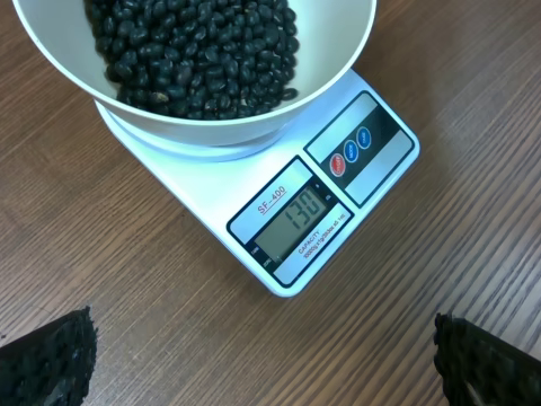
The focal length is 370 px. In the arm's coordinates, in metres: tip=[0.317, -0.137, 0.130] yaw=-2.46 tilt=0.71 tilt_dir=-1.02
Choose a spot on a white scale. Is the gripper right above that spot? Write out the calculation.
White scale: at (284, 199)
Going straight down, the gripper lands at: (245, 310)
Gap right in the image ~ 0.022 m
Gap up in the image ~ 0.070 m
Image right, in the arm's axes = (cos(yaw), sin(yaw)) = (cos(-2.46), sin(-2.46)) = (-0.777, -0.630)
Image up, in the arm's axes = (-sin(yaw), cos(yaw)) = (0.630, -0.777)
Move = gap right * image right + gap up * image up = 0.022 * (-0.777, -0.630) + 0.070 * (0.630, -0.777) = (0.027, -0.068) m
Target = tip + move = (0.317, -0.137) + (0.027, -0.068) = (0.344, -0.205) m
Distance to move = sqrt(0.027**2 + (-0.068)**2) = 0.073 m
Lined up (within 0.02 m)? 0.073 >= 0.02, so no
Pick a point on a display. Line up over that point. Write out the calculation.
Display: at (296, 219)
Going straight down, the gripper lands at: (245, 310)
Gap right in the image ~ 0.031 m
Gap up in the image ~ 0.057 m
Image right, in the arm's axes = (cos(yaw), sin(yaw)) = (cos(-2.46), sin(-2.46)) = (-0.777, -0.630)
Image up, in the arm's axes = (-sin(yaw), cos(yaw)) = (0.630, -0.777)
Move = gap right * image right + gap up * image up = 0.031 * (-0.777, -0.630) + 0.057 * (0.630, -0.777) = (0.012, -0.064) m
Target = tip + move = (0.317, -0.137) + (0.012, -0.064) = (0.329, -0.201) m
Distance to move = sqrt(0.012**2 + (-0.064)**2) = 0.065 m
Already lined up (within 0.02 m)? 0.065 >= 0.02, so no
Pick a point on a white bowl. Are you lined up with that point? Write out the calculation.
White bowl: at (334, 21)
Going straight down, the gripper lands at: (245, 310)
Gap right in the image ~ 0.044 m
Gap up in the image ~ 0.165 m
Image right, in the arm's axes = (cos(yaw), sin(yaw)) = (cos(-2.46), sin(-2.46)) = (-0.777, -0.630)
Image up, in the arm's axes = (-sin(yaw), cos(yaw)) = (0.630, -0.777)
Move = gap right * image right + gap up * image up = 0.044 * (-0.777, -0.630) + 0.165 * (0.630, -0.777) = (0.070, -0.156) m
Target = tip + move = (0.317, -0.137) + (0.070, -0.156) = (0.387, -0.293) m
Distance to move = sqrt(0.070**2 + (-0.156)**2) = 0.171 m
Lined up (within 0.02 m)? 0.171 >= 0.02, so no
